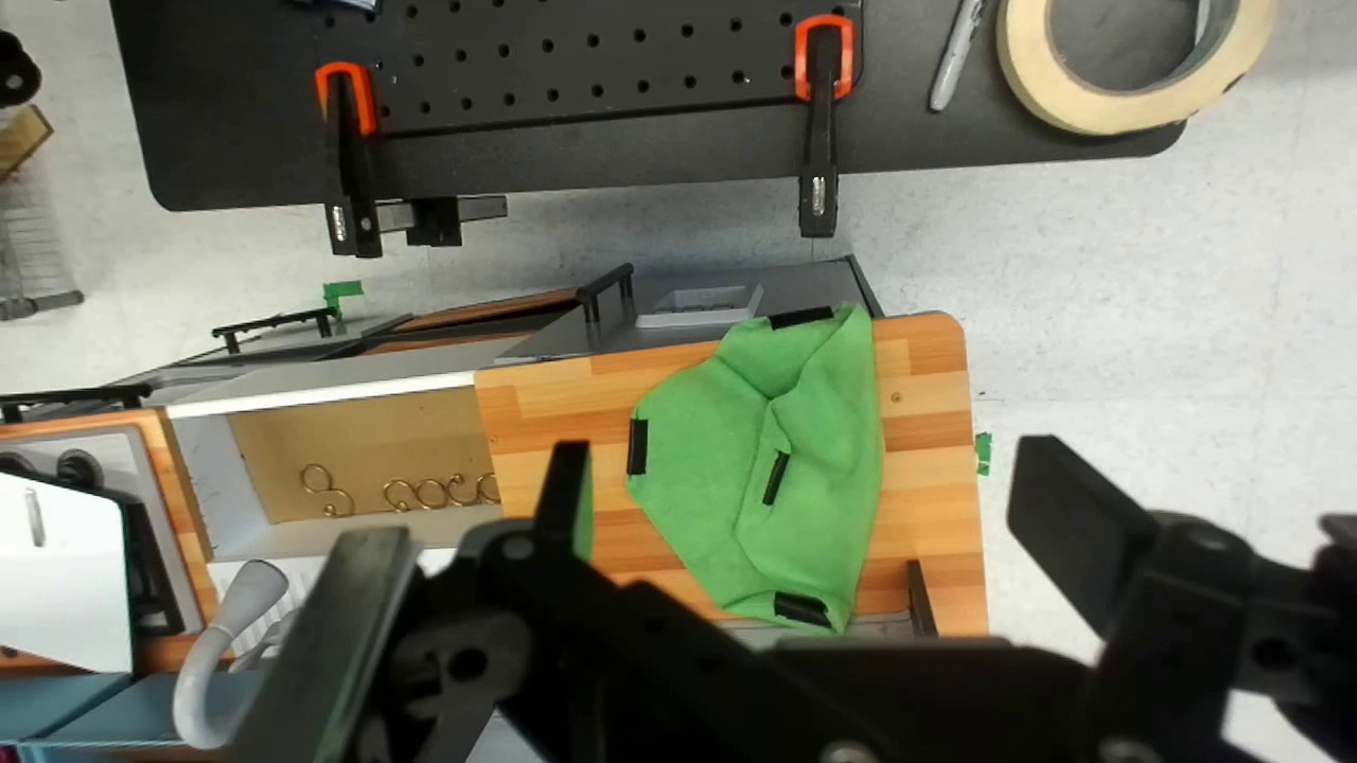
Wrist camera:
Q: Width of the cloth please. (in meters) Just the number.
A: 0.182
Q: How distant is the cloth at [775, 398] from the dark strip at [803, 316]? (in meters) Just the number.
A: 0.070
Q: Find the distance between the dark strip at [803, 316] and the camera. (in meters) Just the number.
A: 0.594
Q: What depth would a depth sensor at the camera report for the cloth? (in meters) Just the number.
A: 0.575
